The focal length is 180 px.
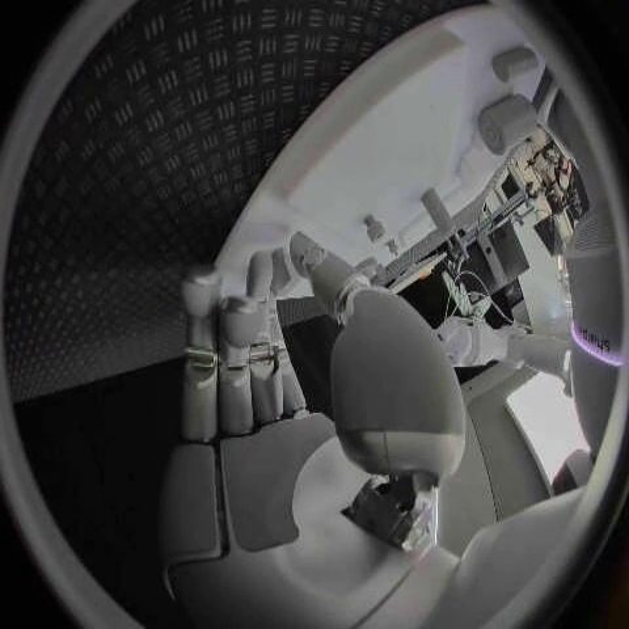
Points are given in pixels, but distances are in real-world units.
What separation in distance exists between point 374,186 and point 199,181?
97 millimetres

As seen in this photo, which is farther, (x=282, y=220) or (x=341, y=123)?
(x=282, y=220)

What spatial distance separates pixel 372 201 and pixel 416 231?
18.9 centimetres

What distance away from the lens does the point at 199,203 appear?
0.072 m

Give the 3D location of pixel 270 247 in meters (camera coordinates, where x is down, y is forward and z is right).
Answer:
(-0.039, 0.124, -0.029)

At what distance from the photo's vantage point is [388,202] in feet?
0.390

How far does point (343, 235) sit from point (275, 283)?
0.061m

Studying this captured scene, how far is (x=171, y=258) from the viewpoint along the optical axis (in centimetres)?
8.7

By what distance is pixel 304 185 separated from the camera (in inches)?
2.87

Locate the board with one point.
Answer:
[380, 157]

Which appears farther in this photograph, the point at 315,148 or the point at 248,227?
the point at 248,227

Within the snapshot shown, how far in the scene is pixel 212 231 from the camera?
92mm

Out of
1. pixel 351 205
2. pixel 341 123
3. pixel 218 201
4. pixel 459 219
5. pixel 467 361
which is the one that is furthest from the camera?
pixel 459 219

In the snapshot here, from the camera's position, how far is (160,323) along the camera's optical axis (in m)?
0.126

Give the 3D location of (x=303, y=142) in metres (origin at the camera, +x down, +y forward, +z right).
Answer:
(-0.062, 0.065, -0.003)

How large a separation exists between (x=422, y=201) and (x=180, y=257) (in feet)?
0.658

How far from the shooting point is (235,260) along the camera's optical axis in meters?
0.115

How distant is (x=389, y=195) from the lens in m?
0.111
